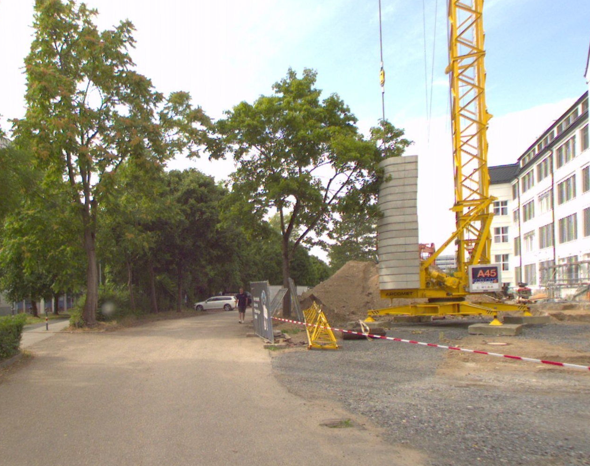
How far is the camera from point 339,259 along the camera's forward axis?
82.4m

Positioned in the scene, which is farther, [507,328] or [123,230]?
[123,230]

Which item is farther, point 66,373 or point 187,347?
point 187,347

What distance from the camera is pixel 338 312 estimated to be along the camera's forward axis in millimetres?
26346

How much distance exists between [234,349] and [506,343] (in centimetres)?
720

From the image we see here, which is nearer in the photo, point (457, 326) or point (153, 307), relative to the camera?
point (457, 326)

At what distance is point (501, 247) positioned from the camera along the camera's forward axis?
253 ft

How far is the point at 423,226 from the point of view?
2043 centimetres

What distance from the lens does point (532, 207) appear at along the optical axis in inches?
2775

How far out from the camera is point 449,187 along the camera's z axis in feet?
65.9

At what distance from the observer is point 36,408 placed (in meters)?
5.40

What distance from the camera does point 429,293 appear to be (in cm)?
1945

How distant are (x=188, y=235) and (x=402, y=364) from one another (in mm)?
24496

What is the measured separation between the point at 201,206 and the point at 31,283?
537 inches

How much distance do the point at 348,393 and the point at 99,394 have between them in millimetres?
4038

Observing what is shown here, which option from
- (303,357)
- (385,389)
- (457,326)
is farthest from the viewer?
(457,326)

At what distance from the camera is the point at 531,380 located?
364 inches

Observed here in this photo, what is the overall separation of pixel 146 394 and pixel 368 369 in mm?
4811

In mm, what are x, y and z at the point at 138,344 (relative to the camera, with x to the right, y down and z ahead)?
(-5034, 3491, 13682)

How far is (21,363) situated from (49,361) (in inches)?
24.9

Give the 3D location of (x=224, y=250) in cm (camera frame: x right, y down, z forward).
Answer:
(-538, 127, 3398)

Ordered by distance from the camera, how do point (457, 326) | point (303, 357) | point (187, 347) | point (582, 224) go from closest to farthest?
point (303, 357) → point (187, 347) → point (457, 326) → point (582, 224)

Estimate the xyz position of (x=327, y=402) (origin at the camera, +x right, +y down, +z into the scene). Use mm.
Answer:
(448, 2449, 6689)
